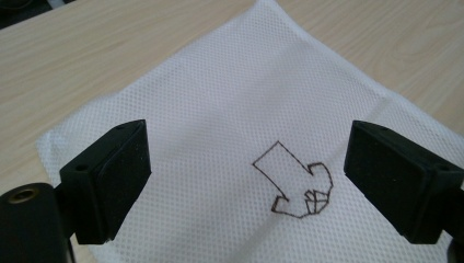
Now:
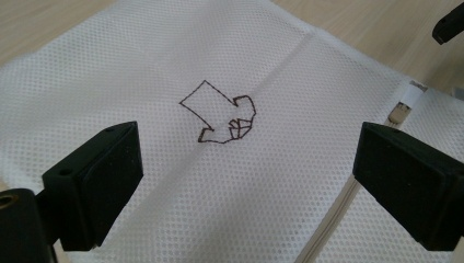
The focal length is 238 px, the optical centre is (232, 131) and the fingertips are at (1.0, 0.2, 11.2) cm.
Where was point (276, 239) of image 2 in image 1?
out of view
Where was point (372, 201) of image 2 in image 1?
out of view
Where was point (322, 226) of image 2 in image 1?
out of view
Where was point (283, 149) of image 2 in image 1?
[364, 233]
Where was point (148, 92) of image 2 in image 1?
[219, 148]
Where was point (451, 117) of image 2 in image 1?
out of view
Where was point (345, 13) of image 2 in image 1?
[421, 76]
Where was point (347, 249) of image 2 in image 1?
out of view
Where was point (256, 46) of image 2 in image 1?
[330, 107]
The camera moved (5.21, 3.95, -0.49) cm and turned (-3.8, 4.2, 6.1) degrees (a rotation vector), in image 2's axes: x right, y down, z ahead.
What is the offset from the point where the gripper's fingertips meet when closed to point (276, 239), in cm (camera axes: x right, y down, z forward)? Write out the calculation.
Same point in image 1: out of view, so can't triangulate
Depth ≈ 17.1 cm
Right of the camera = (x - centre x) * depth / focal length = (276 - 232) * 17.1 / 238 = 3.2 cm
Down from the camera = (y - centre y) * depth / focal length = (239 - 131) * 17.1 / 238 = 7.8 cm
Offset = (right, down, depth) - fingertips = (3.2, 7.8, 17.1) - (1.0, 0.2, 11.2) = (2.2, 7.6, 5.9) cm
Between the fingers? no
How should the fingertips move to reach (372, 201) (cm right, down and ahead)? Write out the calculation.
Same point in image 1: out of view, so can't triangulate
Depth ≈ 18.5 cm
Right of the camera = (x - centre x) * depth / focal length = (372 - 232) * 18.5 / 238 = 10.9 cm
Down from the camera = (y - centre y) * depth / focal length = (201 - 131) * 18.5 / 238 = 5.4 cm
Offset = (right, down, depth) - fingertips = (10.9, 5.4, 18.5) - (1.0, 0.2, 11.2) = (9.9, 5.2, 7.3) cm
Between the fingers? no
